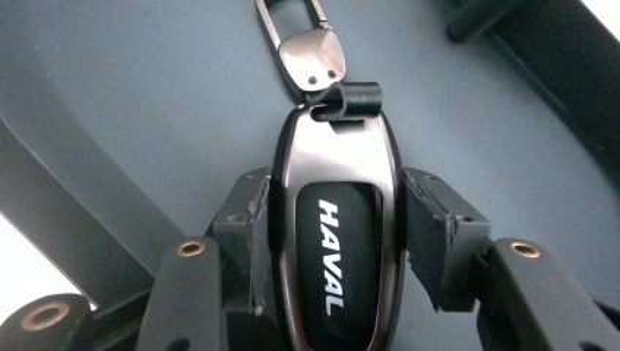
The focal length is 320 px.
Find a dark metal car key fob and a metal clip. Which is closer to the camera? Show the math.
Dark metal car key fob: at (334, 220), depth: about 8.5 cm
Metal clip: at (307, 44), depth: about 10.9 cm
Comparison: 8.5 < 10.9
Closer: dark metal car key fob
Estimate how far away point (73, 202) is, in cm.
10.3
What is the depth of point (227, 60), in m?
0.111
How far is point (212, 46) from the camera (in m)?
0.111
